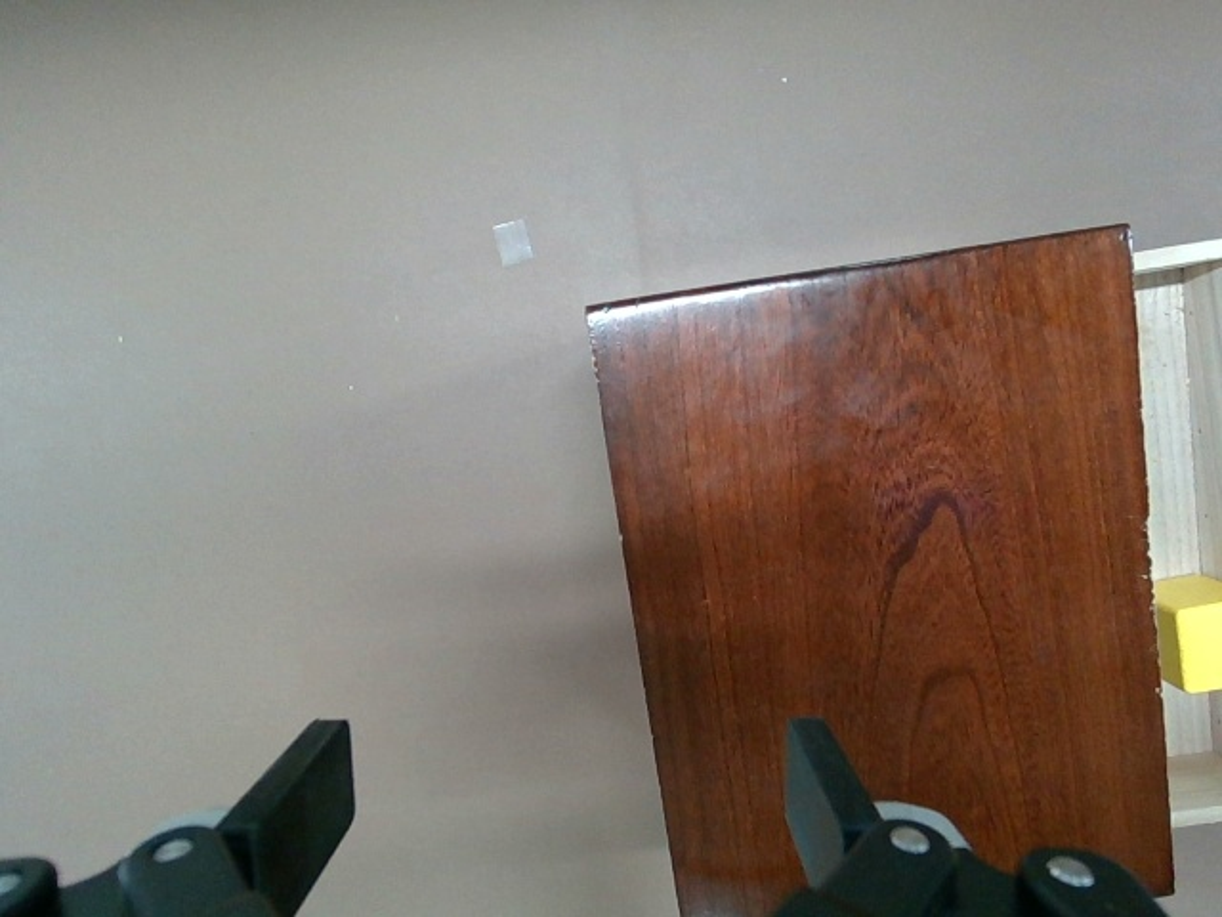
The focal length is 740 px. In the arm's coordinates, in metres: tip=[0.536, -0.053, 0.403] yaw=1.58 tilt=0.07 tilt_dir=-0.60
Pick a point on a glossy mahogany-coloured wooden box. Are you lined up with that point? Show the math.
Glossy mahogany-coloured wooden box: pixel (881, 463)
Where the gripper would land: (613, 533)
Gap right in the image ~ 0.129 m
Gap up in the image ~ 0.032 m
Image right, in the arm's axes = (cos(yaw), sin(yaw)) = (cos(1.58), sin(1.58)) = (-0.009, 1.000)
Image up, in the arm's axes = (-sin(yaw), cos(yaw)) = (-1.000, -0.009)
Move = gap right * image right + gap up * image up = 0.129 * (-0.009, 1.000) + 0.032 * (-1.000, -0.009) = (-0.033, 0.129) m
Target = tip + move = (0.536, -0.053) + (-0.033, 0.129) = (0.503, 0.076) m
Distance to move = sqrt((-0.033)**2 + 0.129**2) = 0.133 m
Lined up (within 0.02 m)? 0.133 >= 0.02, so no
